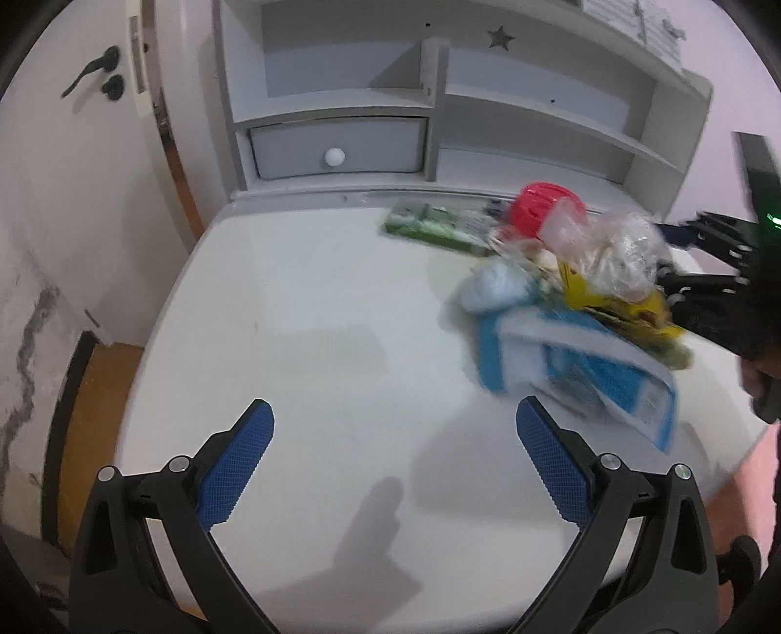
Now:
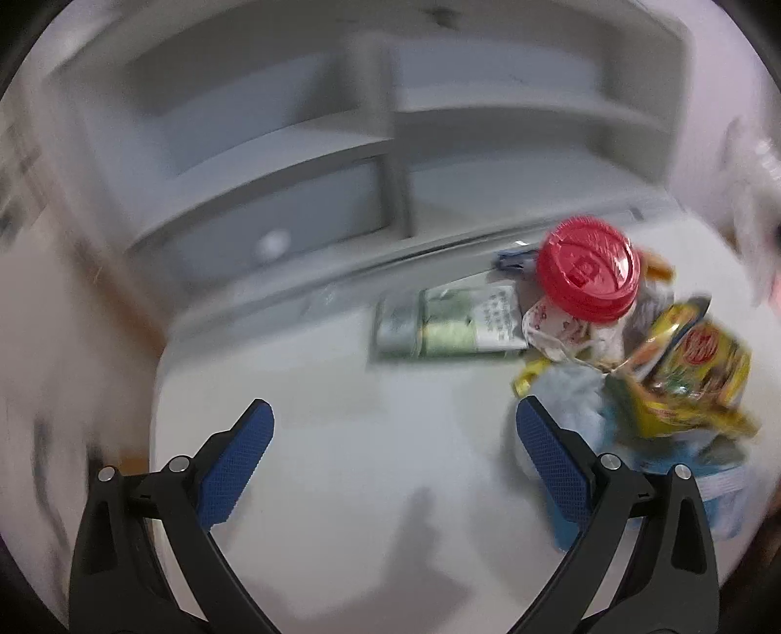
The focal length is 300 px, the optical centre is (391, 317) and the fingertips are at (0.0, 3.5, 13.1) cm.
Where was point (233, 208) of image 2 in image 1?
[314, 124]
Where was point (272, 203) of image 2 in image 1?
[343, 129]
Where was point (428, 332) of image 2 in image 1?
[423, 223]
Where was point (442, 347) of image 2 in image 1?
[430, 231]
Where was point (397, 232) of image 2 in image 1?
[423, 176]
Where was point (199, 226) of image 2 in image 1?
[285, 128]
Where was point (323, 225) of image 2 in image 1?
[372, 156]
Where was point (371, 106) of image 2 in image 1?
[429, 87]
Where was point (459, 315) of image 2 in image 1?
[448, 221]
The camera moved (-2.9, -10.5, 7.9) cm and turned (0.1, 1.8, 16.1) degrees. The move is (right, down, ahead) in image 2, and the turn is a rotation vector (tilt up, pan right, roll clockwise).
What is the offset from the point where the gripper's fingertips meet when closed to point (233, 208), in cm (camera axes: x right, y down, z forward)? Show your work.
In image 1: (314, 124)
Lens distortion: too large to triangulate
Depth ≈ 21.5 cm
Right of the camera ≈ -13.3 cm
Down from the camera ≈ -9.2 cm
From the fingertips = (right, down, depth) − fingertips = (-13.3, -9.2, 21.5) − (0.0, 3.5, 13.1) = (-13.3, -12.7, 8.4) cm
Between the fingers? no
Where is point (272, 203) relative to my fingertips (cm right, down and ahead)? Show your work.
In image 1: (343, 129)
Lens distortion: too large to triangulate
Depth ≈ 22.6 cm
Right of the camera ≈ -10.0 cm
Down from the camera ≈ -9.6 cm
From the fingertips = (right, down, depth) − fingertips = (-10.0, -9.6, 22.6) − (0.0, 3.5, 13.1) = (-10.0, -13.1, 9.5) cm
Between the fingers? no
